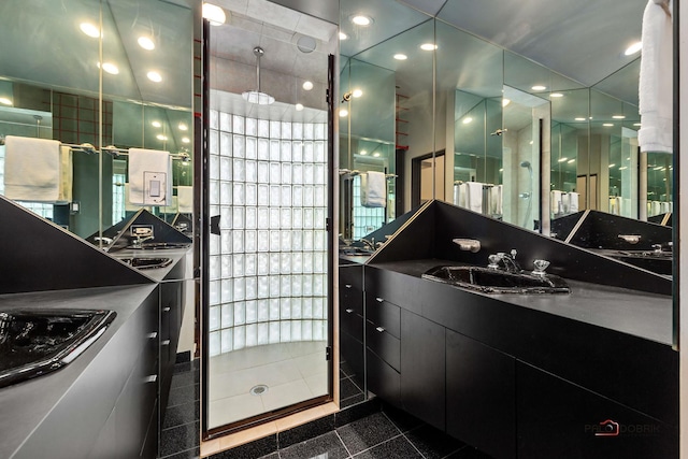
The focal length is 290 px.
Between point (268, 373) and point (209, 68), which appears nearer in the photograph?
point (209, 68)

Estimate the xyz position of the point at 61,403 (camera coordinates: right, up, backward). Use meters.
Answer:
(-0.48, -0.30, -0.49)

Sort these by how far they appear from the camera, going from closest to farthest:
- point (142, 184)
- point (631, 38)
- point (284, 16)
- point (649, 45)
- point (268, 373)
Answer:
point (649, 45) < point (631, 38) < point (142, 184) < point (284, 16) < point (268, 373)

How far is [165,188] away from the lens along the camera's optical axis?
1508 mm

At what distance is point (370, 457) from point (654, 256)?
156 cm

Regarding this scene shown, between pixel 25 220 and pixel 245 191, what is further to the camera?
pixel 245 191

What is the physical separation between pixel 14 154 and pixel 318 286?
1.86m

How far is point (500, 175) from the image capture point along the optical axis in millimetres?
1768

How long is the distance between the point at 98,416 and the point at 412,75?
2402mm

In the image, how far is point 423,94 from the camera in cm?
214

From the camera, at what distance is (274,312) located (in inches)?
96.1

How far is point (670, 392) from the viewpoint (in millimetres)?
704

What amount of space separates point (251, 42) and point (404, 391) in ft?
7.72

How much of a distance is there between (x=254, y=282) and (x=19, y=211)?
4.62 feet

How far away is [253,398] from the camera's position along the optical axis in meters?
1.88

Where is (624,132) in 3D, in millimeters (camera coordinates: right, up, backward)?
(1127, 389, -1174)

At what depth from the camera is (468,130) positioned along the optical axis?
197 centimetres

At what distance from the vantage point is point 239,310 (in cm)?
231

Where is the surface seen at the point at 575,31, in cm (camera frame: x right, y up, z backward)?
(109, 93, -137)

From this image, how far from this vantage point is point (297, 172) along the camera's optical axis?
7.75ft

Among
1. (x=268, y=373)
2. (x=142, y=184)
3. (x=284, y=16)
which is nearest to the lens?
(x=142, y=184)

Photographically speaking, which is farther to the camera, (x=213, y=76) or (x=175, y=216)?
(x=213, y=76)

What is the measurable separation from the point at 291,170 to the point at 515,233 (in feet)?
5.37
